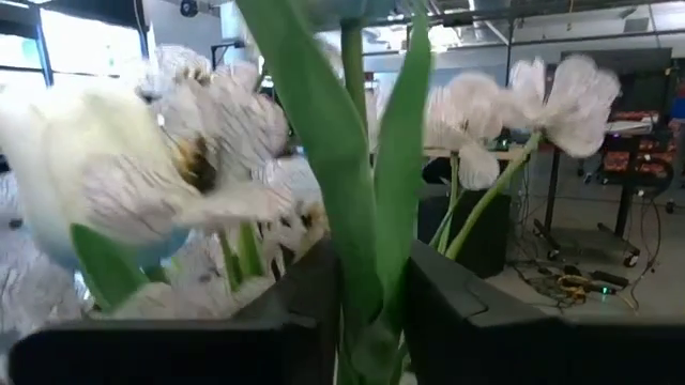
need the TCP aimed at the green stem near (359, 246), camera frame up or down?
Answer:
up
